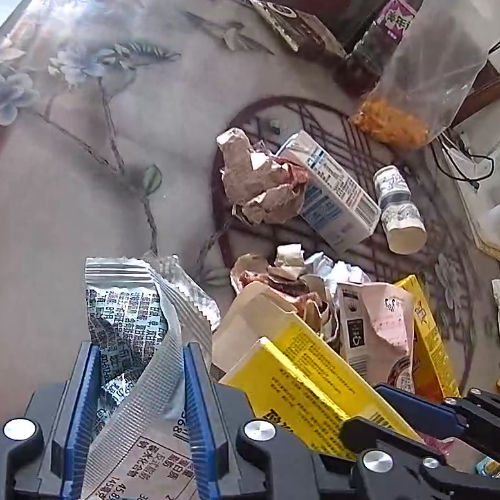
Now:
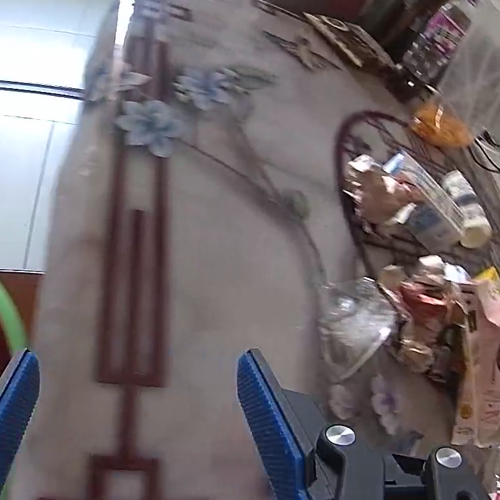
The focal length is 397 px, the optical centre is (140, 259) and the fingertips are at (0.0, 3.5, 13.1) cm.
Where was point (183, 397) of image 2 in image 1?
out of view
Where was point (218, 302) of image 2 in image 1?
[10, 265]
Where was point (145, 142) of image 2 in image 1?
out of view
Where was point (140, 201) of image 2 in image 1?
out of view
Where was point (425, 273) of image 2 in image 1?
[281, 263]
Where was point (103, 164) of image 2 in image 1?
out of view
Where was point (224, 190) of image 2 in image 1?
[60, 158]
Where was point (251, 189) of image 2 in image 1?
[93, 160]
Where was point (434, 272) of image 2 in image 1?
[291, 263]
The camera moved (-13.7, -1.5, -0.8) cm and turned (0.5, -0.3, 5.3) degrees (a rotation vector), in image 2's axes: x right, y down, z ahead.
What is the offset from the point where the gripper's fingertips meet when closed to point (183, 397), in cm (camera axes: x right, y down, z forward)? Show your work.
Match in image 1: out of view, so can't triangulate
Depth by eye ≈ 22.9 cm
Right of the camera ≈ 2.6 cm
Down from the camera ≈ 8.4 cm
From the fingertips = (right, down, depth) - fingertips = (2.6, 8.4, 22.9) - (0.0, 3.5, 13.1) = (2.6, 4.9, 9.8) cm
If I closed now, would that point be between the fingertips? no
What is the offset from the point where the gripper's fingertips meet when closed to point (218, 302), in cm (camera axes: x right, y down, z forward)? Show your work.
Match in image 1: (10, 265)
Lens distortion: small
With the camera's turn undone = (10, 265) rotated by (-0.5, 0.3, -5.3) degrees = (14, 280)
Disparity in x = 14 - 218 = -204 px
Pixels from centre = 14 - 140 = -126 px
Depth = (focal length · move right - pixels from centre · move ahead) / disparity = (397 · (-13.7) - (-126) · (-0.8)) / (-204) = (-5438.9 - 100.8) / (-204) = -5539.7 / (-204) = 27.2 cm
Right of the camera = (x - centre x) · depth / focal length = (218 - 140) · 27.2 / 397 = 5.3 cm
Down from the camera = (y - centre y) · depth / focal length = (302 - 259) · 27.2 / 397 = 2.9 cm
From the fingertips = (right, down, depth) - fingertips = (5.3, 2.9, 27.2) - (0.0, 3.5, 13.1) = (5.3, -0.6, 14.1) cm
If I closed now, would that point be between the fingertips? no
